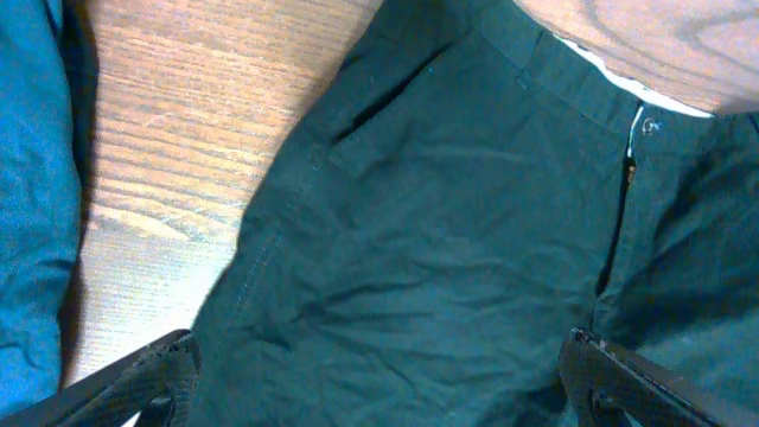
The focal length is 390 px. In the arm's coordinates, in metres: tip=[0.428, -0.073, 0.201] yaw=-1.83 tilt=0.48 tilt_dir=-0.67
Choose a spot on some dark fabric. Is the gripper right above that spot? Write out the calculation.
Dark fabric: at (448, 237)
Going straight down, the gripper lands at: (327, 252)
Gap right in the picture ≈ 0.100 m
Gap up in the picture ≈ 0.011 m
Picture right, in the arm's axes = (cos(yaw), sin(yaw)) = (cos(-1.83), sin(-1.83)) = (-0.256, -0.967)
Picture up, in the arm's axes = (-sin(yaw), cos(yaw)) = (0.967, -0.256)
Move = gap right * picture right + gap up * picture up = 0.100 * (-0.256, -0.967) + 0.011 * (0.967, -0.256) = (-0.015, -0.100) m
Target = tip + move = (0.428, -0.073) + (-0.015, -0.100) = (0.413, -0.173) m
Length of the move = sqrt((-0.015)^2 + (-0.100)^2) = 0.101 m
Lined up (within 0.02 m)? 0.101 >= 0.02, so no
